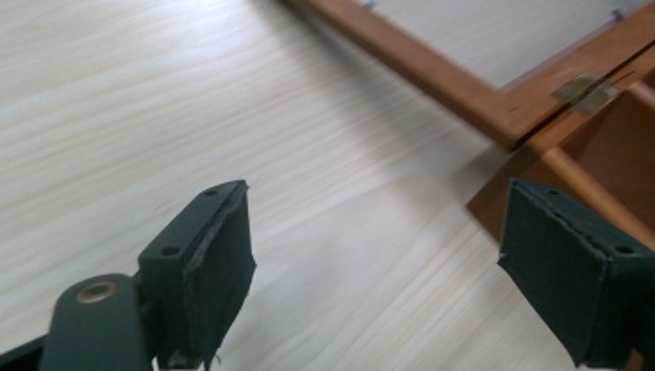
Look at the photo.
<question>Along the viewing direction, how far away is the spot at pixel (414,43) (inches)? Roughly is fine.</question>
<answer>It's 7 inches away.</answer>
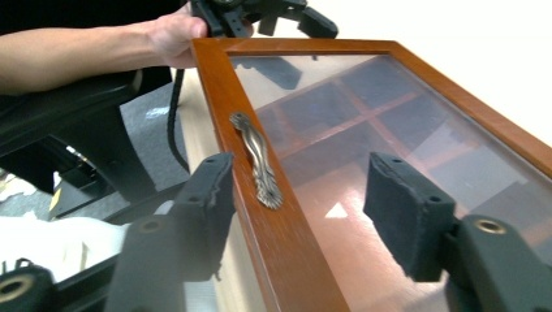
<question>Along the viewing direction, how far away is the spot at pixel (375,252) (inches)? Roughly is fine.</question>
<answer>It's 5 inches away.</answer>
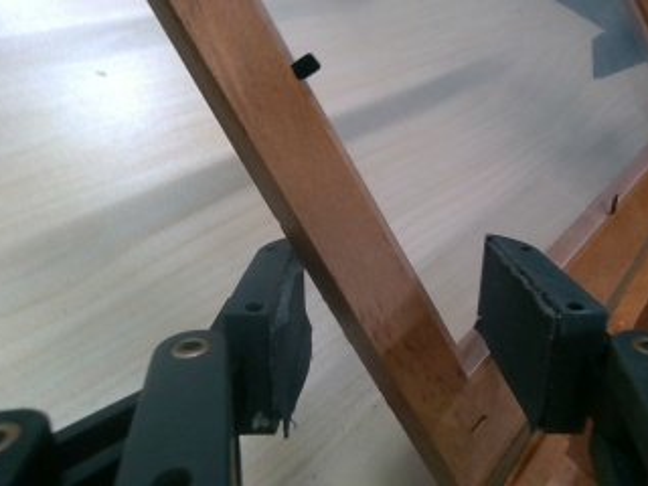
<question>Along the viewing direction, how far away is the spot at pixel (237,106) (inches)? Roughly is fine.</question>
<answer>It's 3 inches away.</answer>
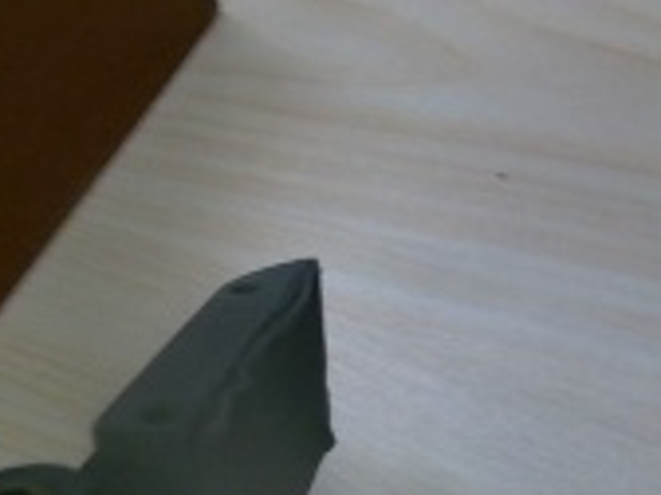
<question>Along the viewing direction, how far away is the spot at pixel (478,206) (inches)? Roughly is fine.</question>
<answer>It's 6 inches away.</answer>
